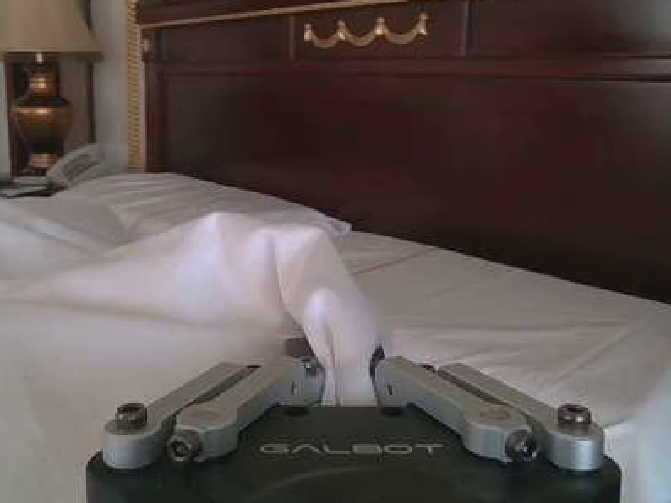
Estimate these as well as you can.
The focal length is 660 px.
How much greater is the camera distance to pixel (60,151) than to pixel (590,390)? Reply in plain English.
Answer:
The front-to-back separation from pixel (590,390) back to pixel (60,151) is 164.7 cm.
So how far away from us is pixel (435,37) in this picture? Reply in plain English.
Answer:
The depth at pixel (435,37) is 114.3 cm.
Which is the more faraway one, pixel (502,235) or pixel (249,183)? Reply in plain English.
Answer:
Given pixel (502,235) and pixel (249,183), the farther one from the lens is pixel (249,183).
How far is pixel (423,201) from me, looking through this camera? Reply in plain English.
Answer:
The distance from the camera to pixel (423,201) is 123.7 cm.
